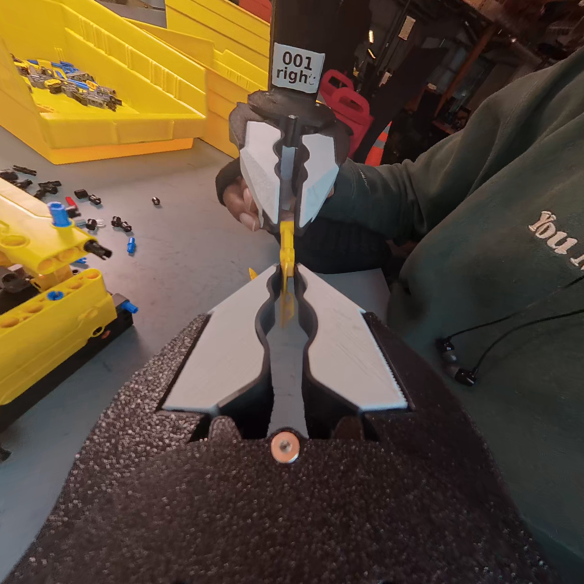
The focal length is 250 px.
distance camera the spot at pixel (139, 509)
Give it in mm. 43 mm
Tell me whether the spot at pixel (28, 99) is closer to the camera than the spot at pixel (351, 353). Return a boolean. False
Could you work out the distance between the spot at pixel (96, 395) and the spot at pixel (28, 99) in mm? 253 mm
How far is the spot at pixel (558, 557) from me, looking through this camera in mm? 144 mm
What depth does the camera see the spot at pixel (231, 15) at in mm? 521 mm
Now find how far the spot at pixel (578, 39) is from the spot at pixel (351, 353). Give it in mm. 6698 mm
What's the range from the camera to the spot at pixel (96, 395) in mm? 144 mm
